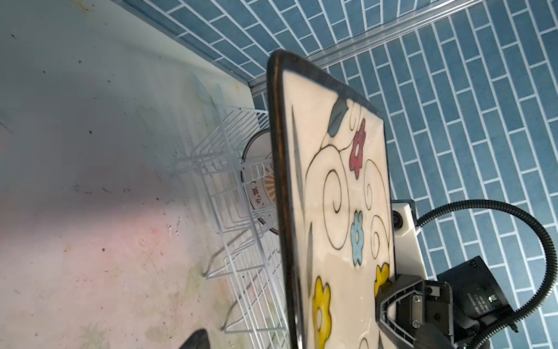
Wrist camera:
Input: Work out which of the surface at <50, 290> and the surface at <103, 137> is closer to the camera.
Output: The surface at <50, 290>.
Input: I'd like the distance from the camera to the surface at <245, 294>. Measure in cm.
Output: 50.8 cm.
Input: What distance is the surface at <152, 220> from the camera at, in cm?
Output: 38.4 cm.
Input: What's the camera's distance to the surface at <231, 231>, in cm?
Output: 53.1 cm.
